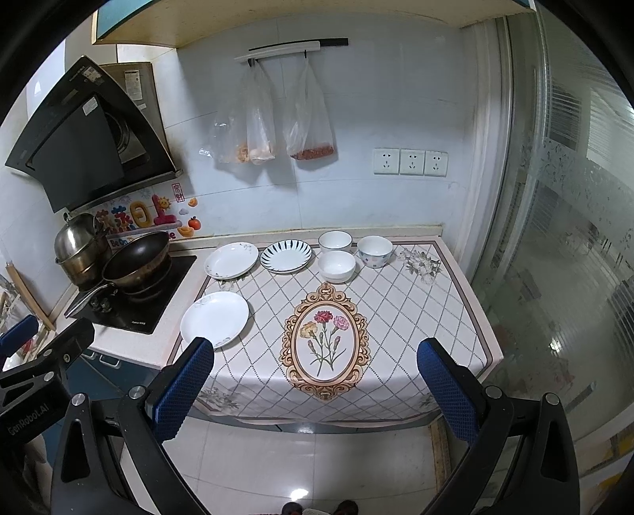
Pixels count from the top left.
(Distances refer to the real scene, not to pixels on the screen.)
I want to know how far the spot at (448, 262) is from the spot at (512, 327). -> approx. 0.323 m
What's the range from the camera to the spot at (512, 327)? -> approx. 0.561 m
Find the distance between the spot at (223, 98) and the camera. -> approx. 0.597 m
The spot at (408, 470) or the spot at (193, 110), farther from camera? -> the spot at (408, 470)
Checking: how far is the spot at (392, 290) from the spot at (223, 98)? -> approx. 0.794 m
Can you tell if the spot at (477, 388) is closer to the camera than the spot at (448, 262)? -> yes
